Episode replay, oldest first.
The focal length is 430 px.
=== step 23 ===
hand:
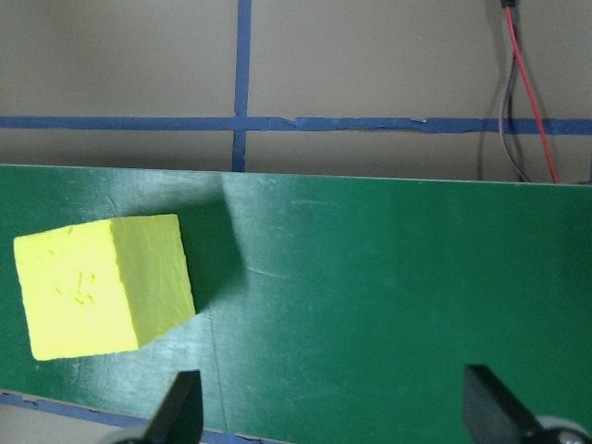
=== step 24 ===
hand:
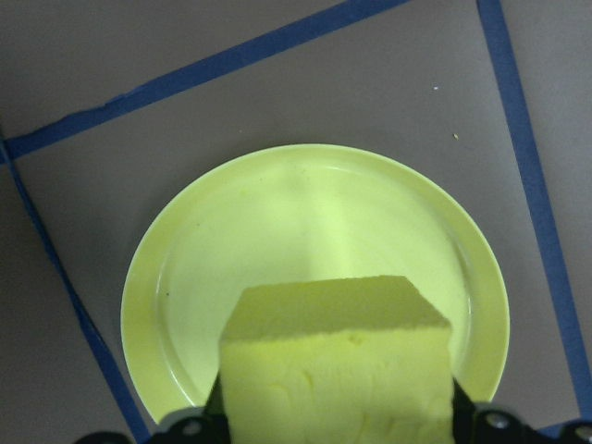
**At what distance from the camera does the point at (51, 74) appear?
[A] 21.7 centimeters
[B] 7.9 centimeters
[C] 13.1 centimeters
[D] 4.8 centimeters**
[A] 21.7 centimeters

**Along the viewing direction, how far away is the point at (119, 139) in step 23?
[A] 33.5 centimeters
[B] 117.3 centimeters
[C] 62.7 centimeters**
[A] 33.5 centimeters

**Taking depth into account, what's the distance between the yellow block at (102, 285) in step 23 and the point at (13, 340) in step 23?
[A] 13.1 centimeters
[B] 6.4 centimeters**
[A] 13.1 centimeters

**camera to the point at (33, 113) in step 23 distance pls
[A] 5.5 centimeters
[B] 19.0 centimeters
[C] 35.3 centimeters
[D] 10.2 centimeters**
[C] 35.3 centimeters

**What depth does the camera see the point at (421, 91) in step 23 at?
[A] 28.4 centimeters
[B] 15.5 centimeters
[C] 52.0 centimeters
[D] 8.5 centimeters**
[A] 28.4 centimeters

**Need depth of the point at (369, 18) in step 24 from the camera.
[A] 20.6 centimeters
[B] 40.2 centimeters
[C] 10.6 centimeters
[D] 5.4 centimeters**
[A] 20.6 centimeters

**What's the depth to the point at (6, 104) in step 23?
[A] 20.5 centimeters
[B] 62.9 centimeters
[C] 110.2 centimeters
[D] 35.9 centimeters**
[D] 35.9 centimeters

